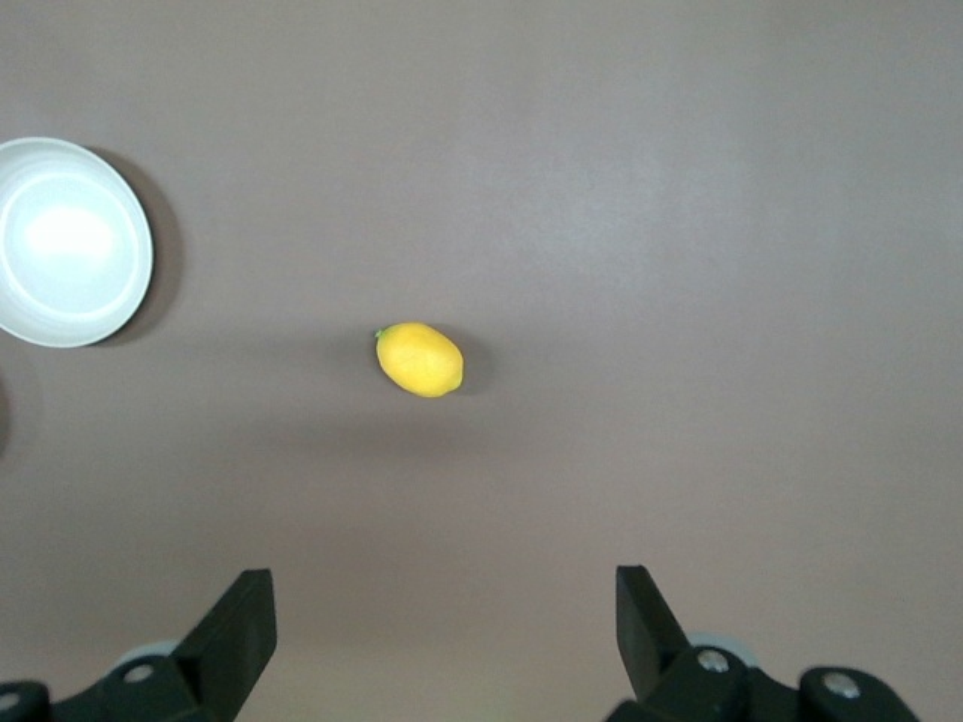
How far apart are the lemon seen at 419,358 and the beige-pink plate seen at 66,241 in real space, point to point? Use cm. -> 37.5 cm
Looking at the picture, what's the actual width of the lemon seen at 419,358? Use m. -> 0.084 m
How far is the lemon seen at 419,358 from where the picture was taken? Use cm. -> 53.7 cm
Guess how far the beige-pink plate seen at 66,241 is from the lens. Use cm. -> 57.2 cm
